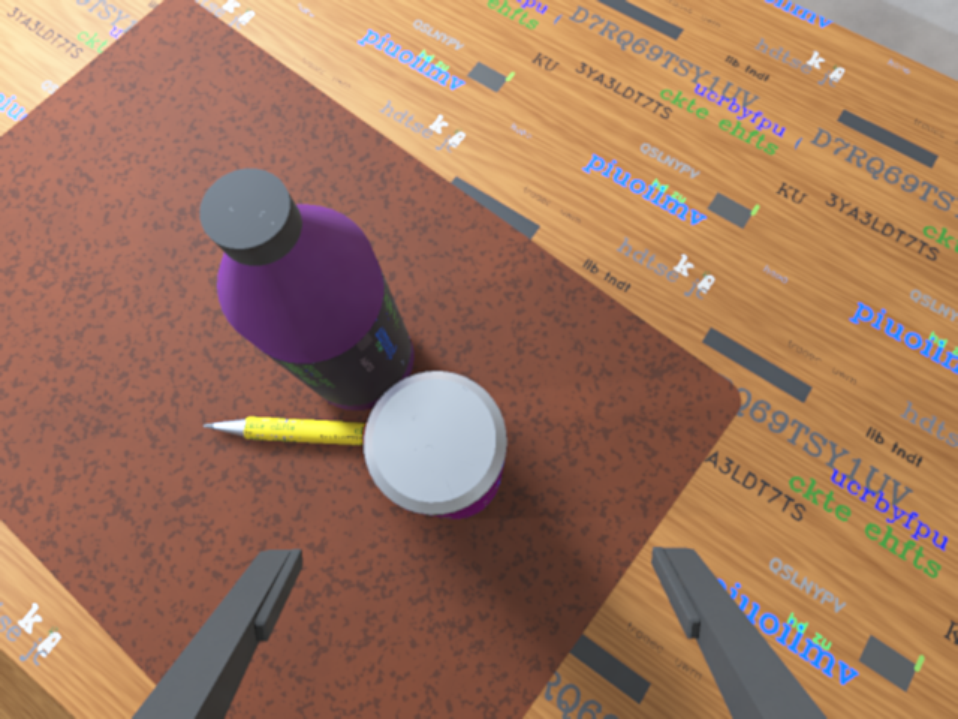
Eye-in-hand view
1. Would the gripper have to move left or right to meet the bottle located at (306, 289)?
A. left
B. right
A
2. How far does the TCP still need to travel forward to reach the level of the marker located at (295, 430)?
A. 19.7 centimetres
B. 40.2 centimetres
A
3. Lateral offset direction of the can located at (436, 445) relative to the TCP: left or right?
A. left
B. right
A
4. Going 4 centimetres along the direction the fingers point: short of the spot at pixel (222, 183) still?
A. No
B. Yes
B
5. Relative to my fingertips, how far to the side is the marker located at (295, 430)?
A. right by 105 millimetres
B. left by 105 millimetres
B
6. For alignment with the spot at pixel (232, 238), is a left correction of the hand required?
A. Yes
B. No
A
